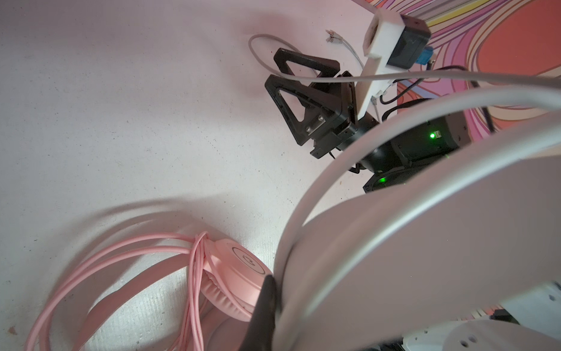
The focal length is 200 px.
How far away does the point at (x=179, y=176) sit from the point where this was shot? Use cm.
approx. 25.1cm
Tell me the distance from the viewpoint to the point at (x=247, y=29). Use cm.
approx. 29.6cm
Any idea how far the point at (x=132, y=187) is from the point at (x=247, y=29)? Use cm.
approx. 25.4cm
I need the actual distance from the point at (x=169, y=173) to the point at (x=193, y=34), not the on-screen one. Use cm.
approx. 16.6cm
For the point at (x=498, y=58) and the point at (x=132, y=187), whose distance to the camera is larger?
the point at (x=498, y=58)
